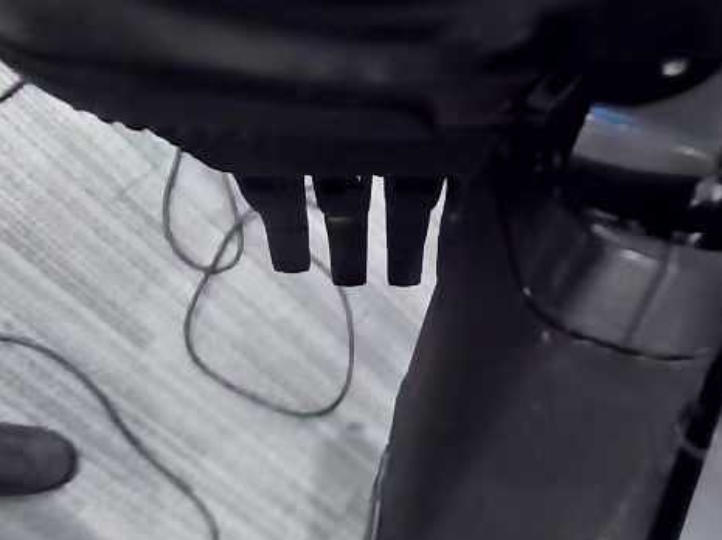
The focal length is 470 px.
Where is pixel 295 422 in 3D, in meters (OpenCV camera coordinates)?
(-0.090, 0.215, 0.667)

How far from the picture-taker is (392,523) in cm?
7.3

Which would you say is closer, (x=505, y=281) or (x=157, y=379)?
(x=505, y=281)

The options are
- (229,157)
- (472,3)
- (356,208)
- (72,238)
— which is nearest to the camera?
(472,3)

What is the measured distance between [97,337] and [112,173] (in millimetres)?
211

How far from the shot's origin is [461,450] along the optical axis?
0.198ft

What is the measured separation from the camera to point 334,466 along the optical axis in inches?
26.36

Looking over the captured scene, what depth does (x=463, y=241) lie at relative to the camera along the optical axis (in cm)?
6.0

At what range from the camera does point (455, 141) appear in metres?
0.067

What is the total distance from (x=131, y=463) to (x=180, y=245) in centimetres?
27.6

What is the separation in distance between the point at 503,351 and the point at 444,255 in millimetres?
17

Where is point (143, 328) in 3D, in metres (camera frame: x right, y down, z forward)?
(-0.265, 0.075, 0.629)

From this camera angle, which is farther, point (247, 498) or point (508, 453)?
point (247, 498)

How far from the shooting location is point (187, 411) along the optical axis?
2.031ft

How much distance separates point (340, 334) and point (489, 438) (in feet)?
2.238

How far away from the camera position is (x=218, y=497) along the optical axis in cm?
60.3

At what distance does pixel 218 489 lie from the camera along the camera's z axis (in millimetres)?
606

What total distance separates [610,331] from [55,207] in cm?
70.6

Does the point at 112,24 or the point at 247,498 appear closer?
the point at 112,24

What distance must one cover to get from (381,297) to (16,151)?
49.1 centimetres

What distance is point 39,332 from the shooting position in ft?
1.928

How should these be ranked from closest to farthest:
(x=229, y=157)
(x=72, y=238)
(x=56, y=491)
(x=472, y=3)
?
(x=472, y=3) < (x=229, y=157) < (x=56, y=491) < (x=72, y=238)

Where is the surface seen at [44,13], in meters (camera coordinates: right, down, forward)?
(-0.028, -0.023, 0.050)
